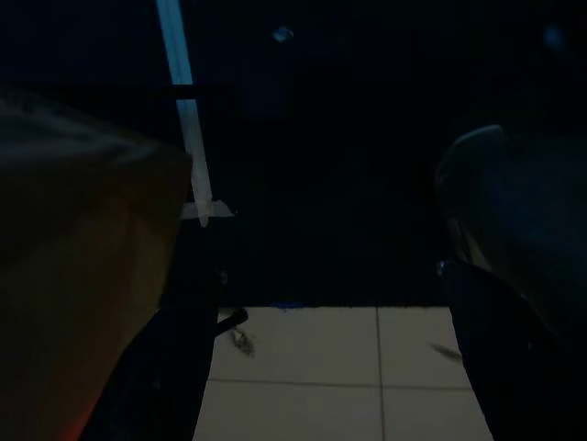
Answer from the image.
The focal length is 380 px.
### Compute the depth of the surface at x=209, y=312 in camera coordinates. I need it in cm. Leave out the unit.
9.6

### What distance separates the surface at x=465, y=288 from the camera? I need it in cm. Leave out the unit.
9.6

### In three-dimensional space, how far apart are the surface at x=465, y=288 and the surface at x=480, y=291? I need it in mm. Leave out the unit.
5

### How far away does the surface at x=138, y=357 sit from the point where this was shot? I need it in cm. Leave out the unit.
7.2

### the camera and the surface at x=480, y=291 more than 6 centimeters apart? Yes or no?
yes

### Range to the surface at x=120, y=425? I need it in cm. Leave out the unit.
6.6

